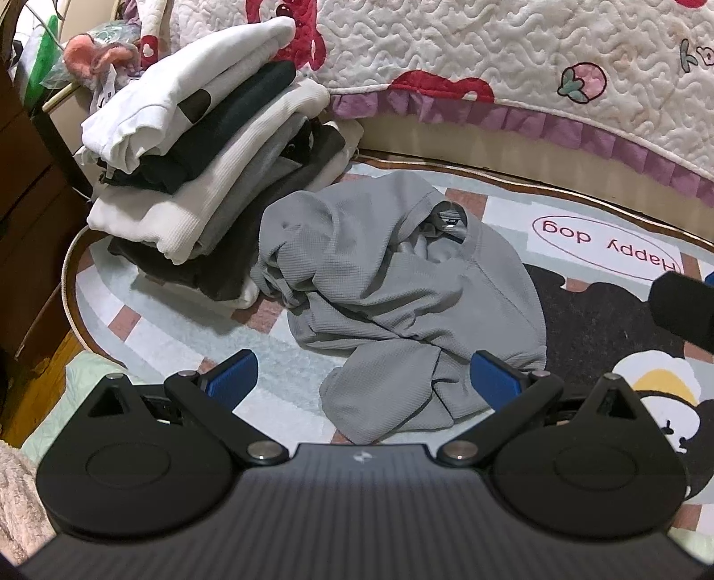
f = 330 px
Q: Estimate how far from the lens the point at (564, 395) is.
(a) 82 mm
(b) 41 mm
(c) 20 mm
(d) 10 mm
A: (a) 82 mm
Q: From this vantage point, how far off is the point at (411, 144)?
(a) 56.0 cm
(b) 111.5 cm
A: (a) 56.0 cm
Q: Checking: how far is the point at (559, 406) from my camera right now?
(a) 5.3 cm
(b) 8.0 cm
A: (b) 8.0 cm
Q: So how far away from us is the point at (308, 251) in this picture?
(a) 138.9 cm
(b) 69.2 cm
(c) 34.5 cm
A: (c) 34.5 cm
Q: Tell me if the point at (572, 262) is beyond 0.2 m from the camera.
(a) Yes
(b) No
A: (a) Yes
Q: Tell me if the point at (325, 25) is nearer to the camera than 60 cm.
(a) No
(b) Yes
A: (b) Yes
